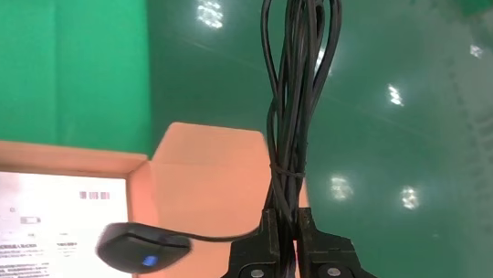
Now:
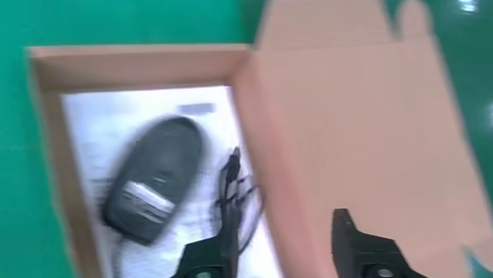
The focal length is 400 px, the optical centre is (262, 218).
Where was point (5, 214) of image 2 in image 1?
out of view
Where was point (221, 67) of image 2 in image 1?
[122, 166]
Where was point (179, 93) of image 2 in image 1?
[82, 181]
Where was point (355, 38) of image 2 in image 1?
[241, 160]
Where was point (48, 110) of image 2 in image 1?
out of view
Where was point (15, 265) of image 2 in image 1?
out of view
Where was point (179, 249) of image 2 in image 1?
out of view
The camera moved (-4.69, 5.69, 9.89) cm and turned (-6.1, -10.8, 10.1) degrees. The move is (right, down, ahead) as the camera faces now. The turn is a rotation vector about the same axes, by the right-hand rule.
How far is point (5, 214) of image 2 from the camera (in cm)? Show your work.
Match in image 1: out of view, so can't triangulate
Estimated depth ≈ 29.0 cm
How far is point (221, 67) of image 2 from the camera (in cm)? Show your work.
Match in image 1: (122, 166)
Lens distortion: small
Corrected for the turn = (122, 166) rotated by (6.1, 10.8, -10.1) degrees = (190, 144)
Shift in y = 144 - 67 = 77 px
Pixels from centre = 144 - 218 = -74 px
Depth = (focal length * move down - pixels from centre * move ahead) / shift = (400 * 5.69 - (-74) * 9.89) / 77 = (2276 - (-731.86)) / 77 = 3007.86 / 77 = 39.1 cm
